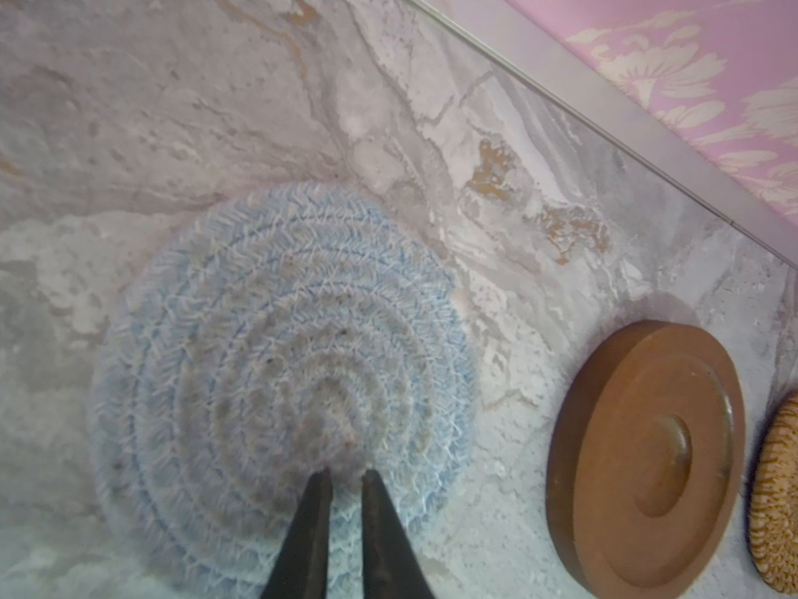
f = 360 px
- What would you say the width of the blue coaster seen at (287, 359) is? Round it.
- It's about 4 inches across.
- Which one is farther, camera-wise: the blue coaster seen at (287, 359) or the brown disc seen at (644, 468)?
- Farther: the brown disc
